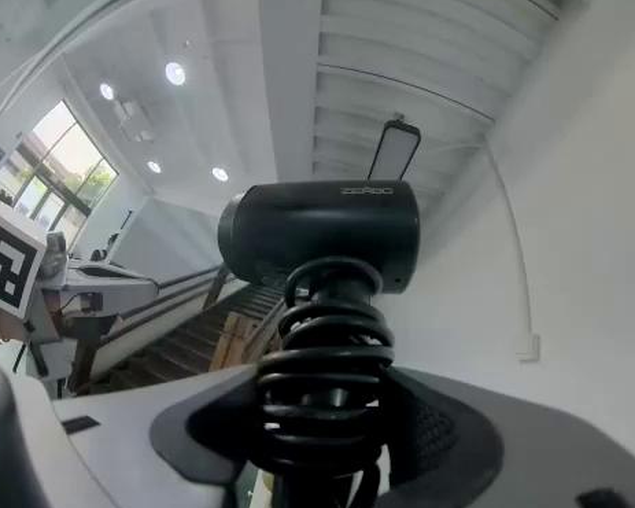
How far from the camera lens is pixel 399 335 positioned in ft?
5.467

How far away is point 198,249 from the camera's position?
314.1 centimetres

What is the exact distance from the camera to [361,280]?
109 millimetres

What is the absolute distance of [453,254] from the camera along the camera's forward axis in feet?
3.909

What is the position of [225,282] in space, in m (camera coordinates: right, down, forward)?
(-1.838, 0.546, 3.950)

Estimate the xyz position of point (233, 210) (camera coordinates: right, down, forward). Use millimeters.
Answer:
(-52, -27, 125)

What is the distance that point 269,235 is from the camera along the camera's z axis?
118mm

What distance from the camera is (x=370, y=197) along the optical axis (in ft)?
0.381

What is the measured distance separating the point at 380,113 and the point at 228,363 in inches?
77.16

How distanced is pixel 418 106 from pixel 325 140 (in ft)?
2.342

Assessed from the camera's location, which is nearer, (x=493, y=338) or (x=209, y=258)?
(x=493, y=338)

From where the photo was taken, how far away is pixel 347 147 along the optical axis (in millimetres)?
1509

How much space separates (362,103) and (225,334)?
1.794m

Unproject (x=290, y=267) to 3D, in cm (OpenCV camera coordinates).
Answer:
(-1.6, 0.7, 12.0)

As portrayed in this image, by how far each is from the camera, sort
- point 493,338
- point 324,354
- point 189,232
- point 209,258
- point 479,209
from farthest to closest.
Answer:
point 209,258, point 189,232, point 479,209, point 493,338, point 324,354

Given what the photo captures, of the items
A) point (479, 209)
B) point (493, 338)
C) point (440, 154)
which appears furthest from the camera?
point (440, 154)

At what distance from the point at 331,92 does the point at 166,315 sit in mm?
3071

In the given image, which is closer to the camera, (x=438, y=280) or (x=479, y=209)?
(x=479, y=209)

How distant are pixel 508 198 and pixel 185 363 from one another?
319.8 cm

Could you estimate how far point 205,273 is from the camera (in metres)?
3.248

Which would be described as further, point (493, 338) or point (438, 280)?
point (438, 280)

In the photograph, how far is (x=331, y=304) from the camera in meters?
0.100

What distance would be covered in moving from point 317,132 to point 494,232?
1348mm
